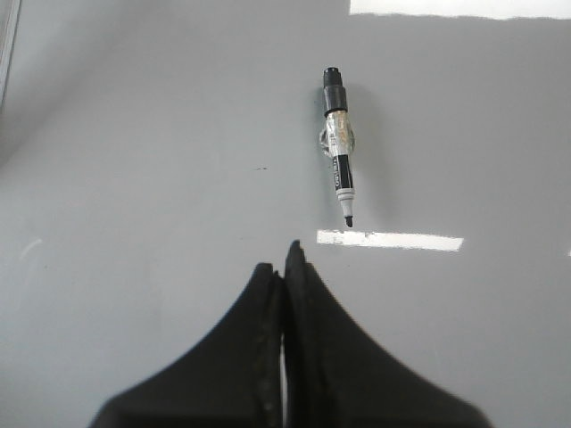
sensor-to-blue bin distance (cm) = Not found.
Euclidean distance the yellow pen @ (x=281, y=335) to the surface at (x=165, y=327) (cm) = No yellow pen in this image.
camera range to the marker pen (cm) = 35
